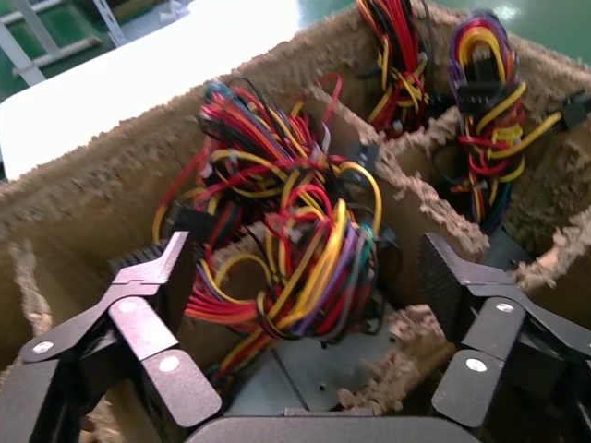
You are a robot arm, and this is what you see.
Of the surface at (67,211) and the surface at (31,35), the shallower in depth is the surface at (67,211).
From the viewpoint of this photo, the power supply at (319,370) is 24.9 cm away.
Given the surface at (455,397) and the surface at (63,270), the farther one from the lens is the surface at (63,270).
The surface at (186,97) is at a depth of 24.3 cm.
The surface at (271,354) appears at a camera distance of 26.0 cm.
